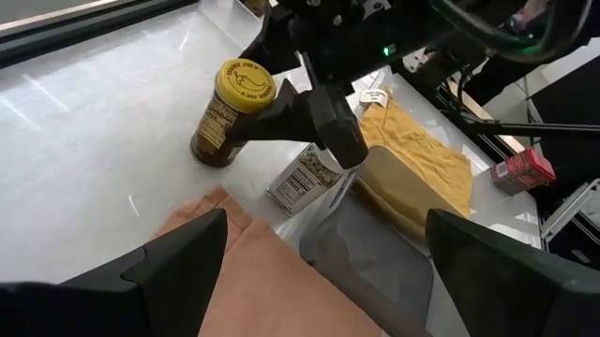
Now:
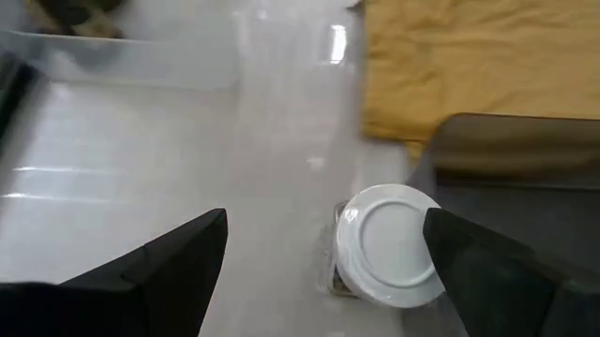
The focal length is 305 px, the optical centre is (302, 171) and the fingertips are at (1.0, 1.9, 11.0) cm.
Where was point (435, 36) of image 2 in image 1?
[392, 142]
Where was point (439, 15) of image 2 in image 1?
[399, 136]
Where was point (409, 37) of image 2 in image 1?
[381, 132]
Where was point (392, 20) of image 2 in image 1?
[378, 119]
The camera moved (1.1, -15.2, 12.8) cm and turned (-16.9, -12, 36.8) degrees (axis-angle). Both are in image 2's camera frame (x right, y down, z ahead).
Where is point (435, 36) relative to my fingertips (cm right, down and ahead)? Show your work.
Match in image 1: (392, 142)
Lens distortion: small
With the camera's turn undone = (392, 142) rotated by (16.9, 12, -36.8) degrees = (402, -37)
Parallax in y = -37 − 36 = -73 px
Pixels from centre = -37 − 171 = -208 px
Depth = (focal length × move down − pixels from centre × move ahead) / parallax = (305 × (-15.2) − (-208) × 12.8) / (-73) = (-4636 − (-2662.4)) / (-73) = -1973.6 / (-73) = 27.0 cm
Right of the camera ≈ 12.0 cm
Down from the camera ≈ -12.1 cm
From the fingertips = (right, down, depth) − fingertips = (12.0, -12.1, 27.0) − (1.0, 1.9, 11.0) = (11.0, -14.0, 16.0) cm
Between the fingers? no
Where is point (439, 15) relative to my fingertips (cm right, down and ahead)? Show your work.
Match in image 1: (399, 136)
Lens distortion: small
With the camera's turn undone = (399, 136) rotated by (16.9, 12, -36.8) degrees = (405, -50)
Parallax in y = -50 − 15 = -65 px
Pixels from centre = -50 − 171 = -221 px
Depth = (focal length × move down − pixels from centre × move ahead) / parallax = (305 × (-15.2) − (-221) × 12.8) / (-65) = (-4636 − (-2828.8)) / (-65) = -1807.2 / (-65) = 27.8 cm
Right of the camera ≈ 12.7 cm
Down from the camera ≈ -14.4 cm
From the fingertips = (right, down, depth) − fingertips = (12.7, -14.4, 27.8) − (1.0, 1.9, 11.0) = (11.7, -16.3, 16.8) cm
Between the fingers? no
